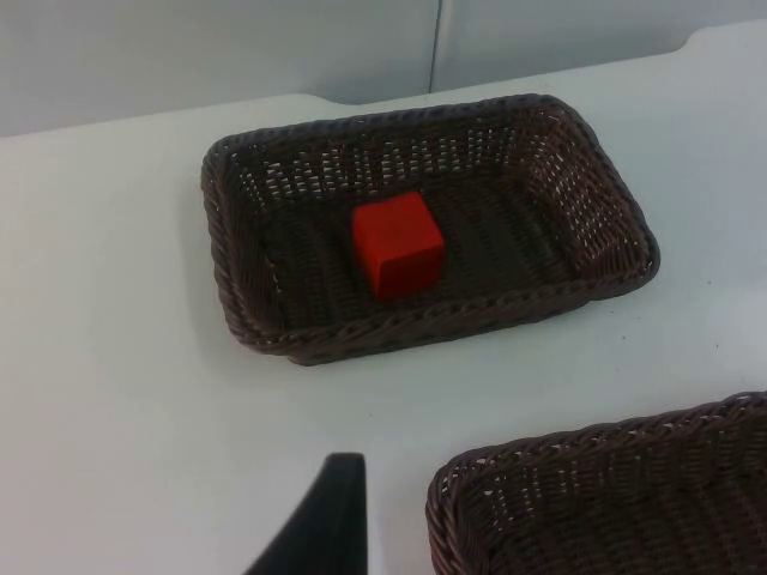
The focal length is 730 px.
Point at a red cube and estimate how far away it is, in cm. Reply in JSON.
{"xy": [398, 238], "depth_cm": 49.2}
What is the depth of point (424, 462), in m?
0.48
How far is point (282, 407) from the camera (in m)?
0.49
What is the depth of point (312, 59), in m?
0.65
